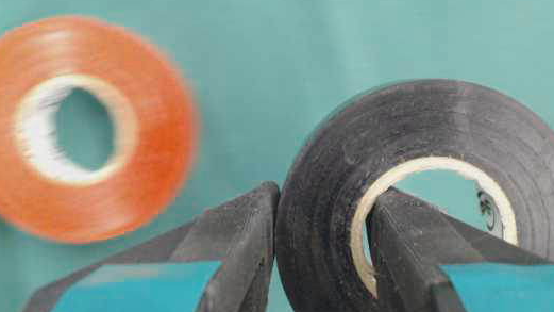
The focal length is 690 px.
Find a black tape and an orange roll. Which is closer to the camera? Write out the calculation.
Black tape: pixel (452, 120), depth ≈ 14.7 cm
Orange roll: pixel (78, 128), depth ≈ 24.3 cm
Depths: 14.7 < 24.3
Closer to the camera: black tape
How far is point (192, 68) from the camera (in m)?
0.243
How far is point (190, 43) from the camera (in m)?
0.242
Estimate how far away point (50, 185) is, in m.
0.226
